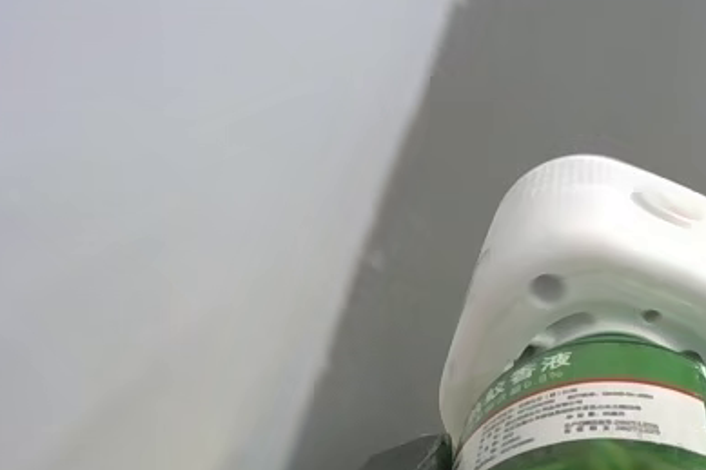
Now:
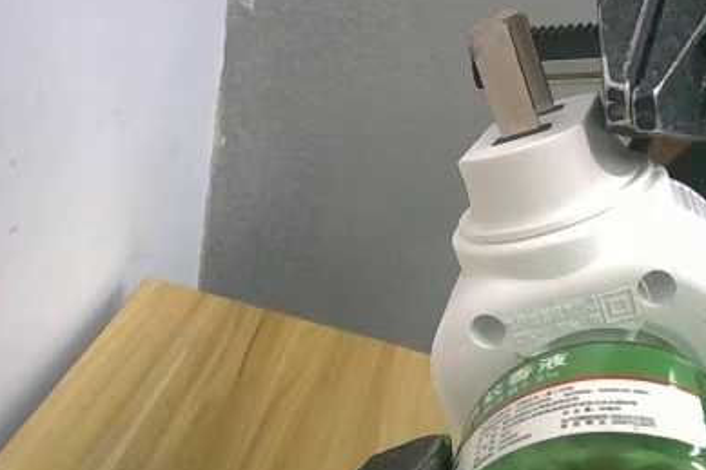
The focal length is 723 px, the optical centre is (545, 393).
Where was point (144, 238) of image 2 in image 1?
[244, 451]
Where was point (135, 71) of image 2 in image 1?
[273, 317]
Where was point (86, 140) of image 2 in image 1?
[221, 372]
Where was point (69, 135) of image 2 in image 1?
[210, 369]
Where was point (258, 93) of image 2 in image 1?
[368, 332]
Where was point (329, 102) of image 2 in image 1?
[427, 345]
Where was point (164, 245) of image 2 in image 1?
[258, 457]
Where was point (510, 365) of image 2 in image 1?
moved
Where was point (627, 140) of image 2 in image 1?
moved
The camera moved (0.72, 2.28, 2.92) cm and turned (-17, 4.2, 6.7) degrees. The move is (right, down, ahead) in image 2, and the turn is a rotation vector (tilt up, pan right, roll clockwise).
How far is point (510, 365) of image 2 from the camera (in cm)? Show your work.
Match in image 1: it moved, so can't triangulate
Depth ≈ 11.1 cm
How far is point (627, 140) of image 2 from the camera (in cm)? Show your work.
Match in image 1: it moved, so can't triangulate
Depth ≈ 11.0 cm
